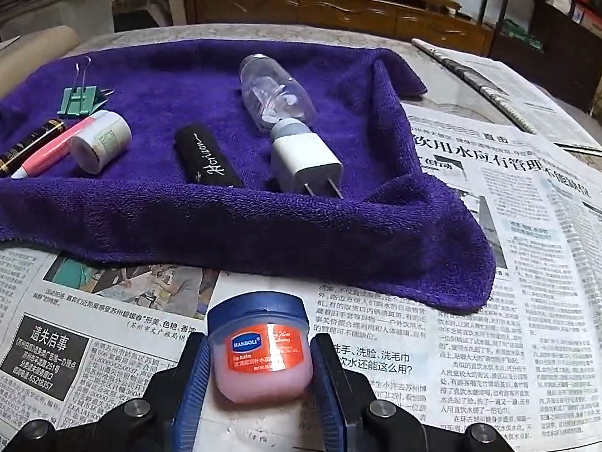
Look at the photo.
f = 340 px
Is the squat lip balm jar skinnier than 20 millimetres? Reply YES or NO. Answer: NO
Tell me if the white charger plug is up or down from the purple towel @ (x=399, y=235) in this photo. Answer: Up
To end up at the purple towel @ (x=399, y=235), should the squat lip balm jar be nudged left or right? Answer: Right
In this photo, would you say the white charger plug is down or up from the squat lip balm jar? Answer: Up
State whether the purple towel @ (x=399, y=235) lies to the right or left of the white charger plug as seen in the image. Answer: Right
